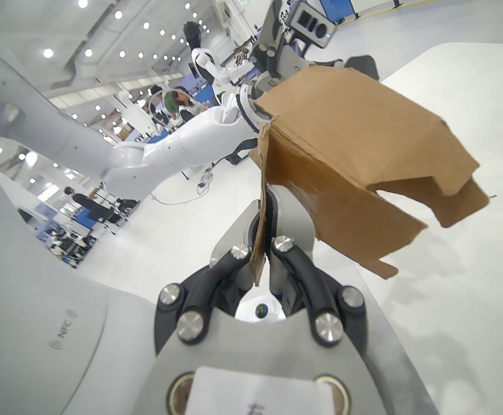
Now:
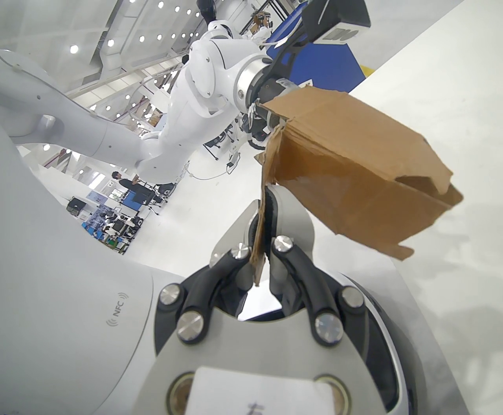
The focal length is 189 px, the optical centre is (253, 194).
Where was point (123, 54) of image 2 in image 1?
[100, 66]
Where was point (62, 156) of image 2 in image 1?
[13, 162]
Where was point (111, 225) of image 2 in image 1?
[57, 243]
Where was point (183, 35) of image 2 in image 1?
[165, 57]
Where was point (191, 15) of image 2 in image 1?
[175, 40]
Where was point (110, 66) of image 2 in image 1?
[83, 75]
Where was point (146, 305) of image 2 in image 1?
[98, 327]
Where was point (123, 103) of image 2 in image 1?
[92, 113]
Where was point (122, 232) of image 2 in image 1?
[70, 251]
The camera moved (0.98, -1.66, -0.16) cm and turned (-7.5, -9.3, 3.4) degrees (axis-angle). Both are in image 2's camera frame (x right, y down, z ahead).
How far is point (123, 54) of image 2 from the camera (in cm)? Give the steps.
In image 1: (100, 66)
Lens distortion: too large to triangulate
Depth by eye ~ 472.8 cm
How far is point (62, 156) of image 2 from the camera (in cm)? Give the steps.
In image 1: (13, 162)
Lens distortion: too large to triangulate
Depth by eye ~ 441.9 cm
